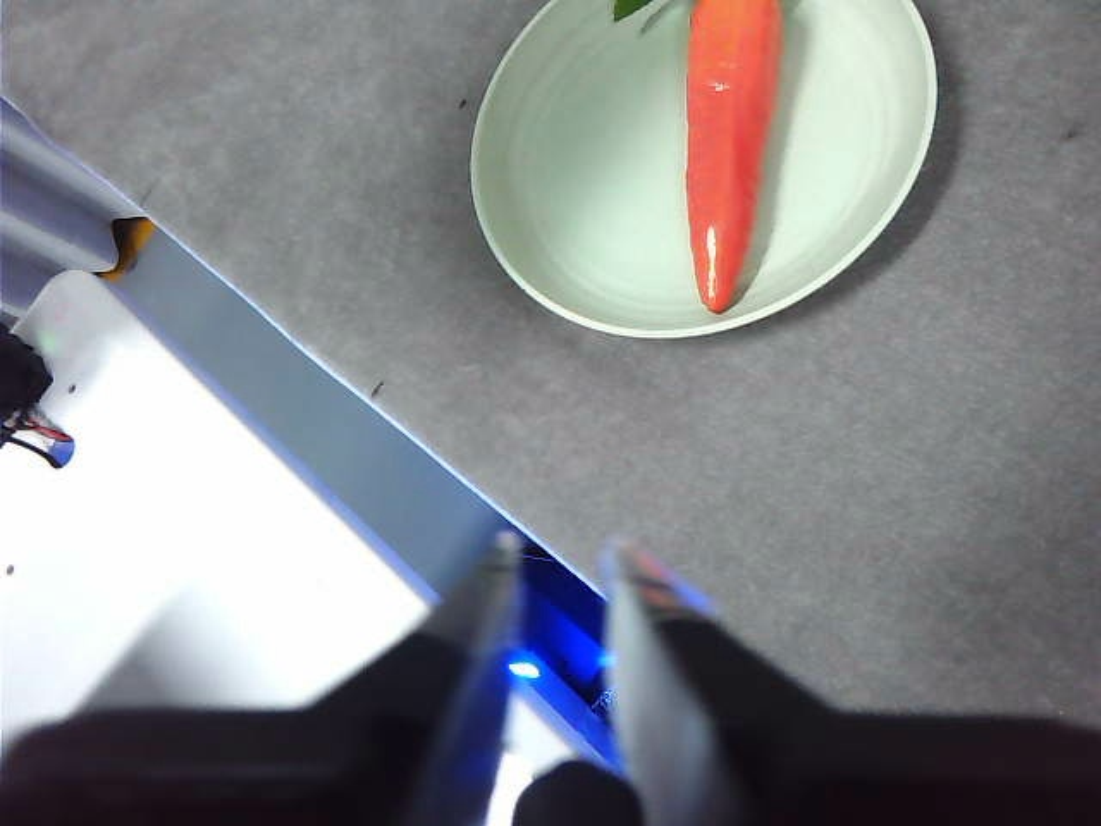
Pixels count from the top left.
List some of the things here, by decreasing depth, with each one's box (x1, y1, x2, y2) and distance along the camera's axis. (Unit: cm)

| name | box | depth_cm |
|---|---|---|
| light green plate | [471, 0, 936, 337] | 38.2 |
| orange toy carrot | [686, 0, 783, 313] | 32.3 |

